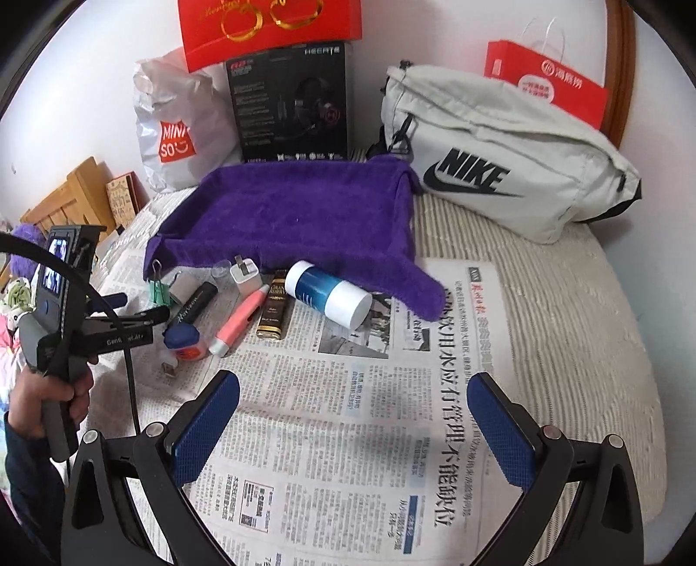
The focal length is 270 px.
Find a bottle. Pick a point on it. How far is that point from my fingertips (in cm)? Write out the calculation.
Where the fingertips would meet: at (355, 370), depth ~ 12.9 cm
Bottle: at (344, 303), depth ~ 21.6 cm
Ahead = object depth - fingertip depth = 21.6 - 12.9 = 8.7 cm
Right of the fingertips ~ -0.8 cm
Down from the fingertips ~ -3.1 cm
Straight-line distance = sqrt(ahead**2 + right**2 + down**2) = sqrt(8.7**2 + (-0.8)**2 + (-3.1)**2) = 9.3 cm
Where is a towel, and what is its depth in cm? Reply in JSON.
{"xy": [342, 217], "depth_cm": 33.4}
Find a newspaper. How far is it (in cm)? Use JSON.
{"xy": [351, 453], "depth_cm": 16.7}
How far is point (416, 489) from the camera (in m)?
0.149
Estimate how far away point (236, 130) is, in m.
0.410
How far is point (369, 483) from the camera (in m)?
0.154
